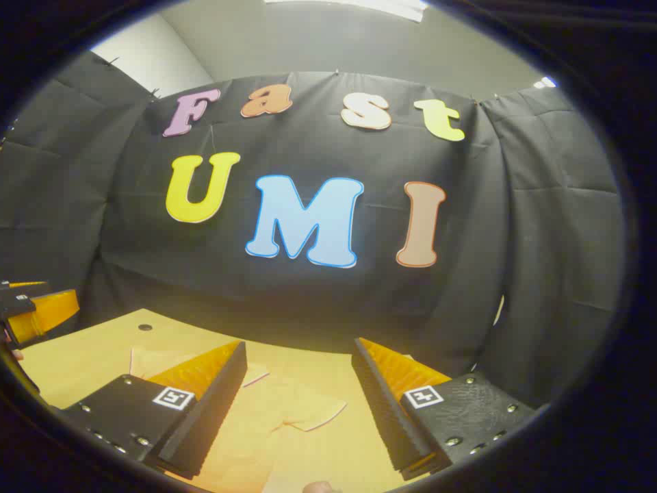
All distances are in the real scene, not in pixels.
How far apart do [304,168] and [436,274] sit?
58.1 cm

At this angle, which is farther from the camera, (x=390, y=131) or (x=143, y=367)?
(x=390, y=131)

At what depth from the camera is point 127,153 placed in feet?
1.970

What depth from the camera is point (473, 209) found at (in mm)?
641

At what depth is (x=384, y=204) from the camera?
0.644m

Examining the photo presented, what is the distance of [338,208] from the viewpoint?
0.644 metres

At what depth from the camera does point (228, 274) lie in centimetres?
64.9

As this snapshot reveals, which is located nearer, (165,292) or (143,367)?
(143,367)

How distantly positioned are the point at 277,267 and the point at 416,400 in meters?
0.621

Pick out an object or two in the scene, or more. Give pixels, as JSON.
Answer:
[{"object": "table", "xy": [87, 356]}, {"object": "shirt", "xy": [251, 438]}]

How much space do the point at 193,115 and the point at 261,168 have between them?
544 millimetres

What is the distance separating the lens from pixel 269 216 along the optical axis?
0.649 metres

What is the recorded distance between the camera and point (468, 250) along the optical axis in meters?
0.644

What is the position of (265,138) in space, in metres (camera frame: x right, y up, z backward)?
(-0.214, 0.445, -0.678)

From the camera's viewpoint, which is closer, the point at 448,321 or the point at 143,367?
the point at 143,367

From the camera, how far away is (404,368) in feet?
0.333

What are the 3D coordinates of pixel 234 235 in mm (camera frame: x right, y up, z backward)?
(-298, 42, -650)

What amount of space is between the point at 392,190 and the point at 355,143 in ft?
0.720
